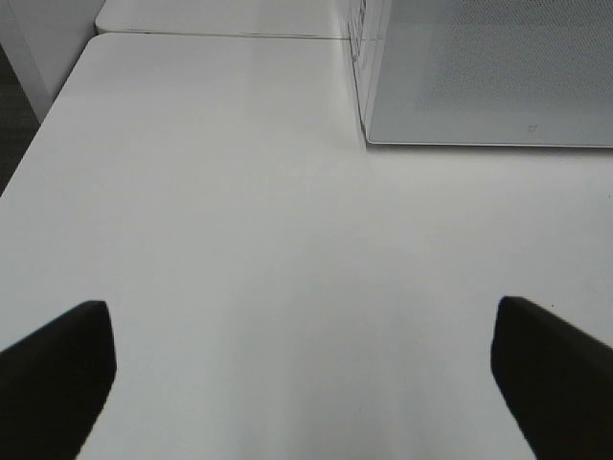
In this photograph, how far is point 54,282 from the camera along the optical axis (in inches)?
15.80

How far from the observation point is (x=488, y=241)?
1.448 feet

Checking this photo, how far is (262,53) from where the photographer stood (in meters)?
0.659

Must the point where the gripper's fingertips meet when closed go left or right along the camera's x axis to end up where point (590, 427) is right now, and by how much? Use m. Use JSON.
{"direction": "right", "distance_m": 0.052}

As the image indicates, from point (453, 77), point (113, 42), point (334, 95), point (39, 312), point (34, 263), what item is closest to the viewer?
point (39, 312)

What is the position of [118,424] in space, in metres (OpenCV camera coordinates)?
(-0.127, 0.146, 0.324)

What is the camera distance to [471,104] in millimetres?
478

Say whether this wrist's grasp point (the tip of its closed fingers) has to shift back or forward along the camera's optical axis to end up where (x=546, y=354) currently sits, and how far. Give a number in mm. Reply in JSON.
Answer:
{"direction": "back", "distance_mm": 22}

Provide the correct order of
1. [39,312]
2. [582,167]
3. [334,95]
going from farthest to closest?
1. [334,95]
2. [582,167]
3. [39,312]

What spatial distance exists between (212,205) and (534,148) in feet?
1.181

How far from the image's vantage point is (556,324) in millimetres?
102

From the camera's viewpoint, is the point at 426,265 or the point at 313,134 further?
the point at 313,134

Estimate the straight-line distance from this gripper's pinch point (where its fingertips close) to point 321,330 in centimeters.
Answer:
26.5

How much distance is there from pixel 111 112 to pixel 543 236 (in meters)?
0.489

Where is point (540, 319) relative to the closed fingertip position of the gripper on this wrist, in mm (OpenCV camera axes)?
(51, -8, -17)

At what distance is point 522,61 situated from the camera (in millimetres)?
443

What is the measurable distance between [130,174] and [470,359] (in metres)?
0.367

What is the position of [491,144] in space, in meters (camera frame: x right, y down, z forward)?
(0.204, -0.071, 0.517)

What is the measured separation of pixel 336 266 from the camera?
0.420 m

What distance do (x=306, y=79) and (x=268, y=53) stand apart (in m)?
0.080

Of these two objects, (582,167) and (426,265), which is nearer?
(426,265)

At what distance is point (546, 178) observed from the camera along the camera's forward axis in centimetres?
49.9

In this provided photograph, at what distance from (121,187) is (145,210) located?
44 millimetres

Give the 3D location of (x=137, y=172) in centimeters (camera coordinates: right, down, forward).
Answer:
(-17.5, -3.8, 49.6)

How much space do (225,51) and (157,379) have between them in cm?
46.6

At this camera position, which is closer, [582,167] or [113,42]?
[582,167]

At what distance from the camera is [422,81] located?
0.454 meters
